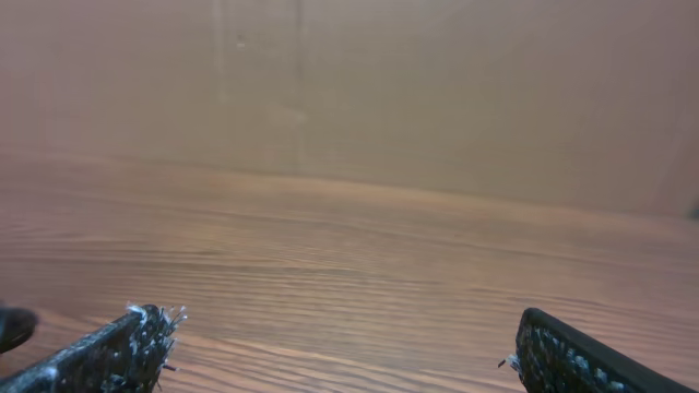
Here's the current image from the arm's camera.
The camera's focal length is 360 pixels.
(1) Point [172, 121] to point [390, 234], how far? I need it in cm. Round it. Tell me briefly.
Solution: As the crow flies, point [172, 121] to point [390, 234] is 45 cm.
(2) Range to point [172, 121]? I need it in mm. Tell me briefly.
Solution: Point [172, 121] appears at a camera distance of 645 mm.
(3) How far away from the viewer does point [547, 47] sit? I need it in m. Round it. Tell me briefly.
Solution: In camera coordinates, point [547, 47] has a depth of 0.51 m.
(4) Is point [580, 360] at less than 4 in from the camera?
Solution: Yes
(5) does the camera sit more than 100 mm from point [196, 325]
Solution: Yes
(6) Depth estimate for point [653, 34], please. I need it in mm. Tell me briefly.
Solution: The camera is separated from point [653, 34] by 489 mm.
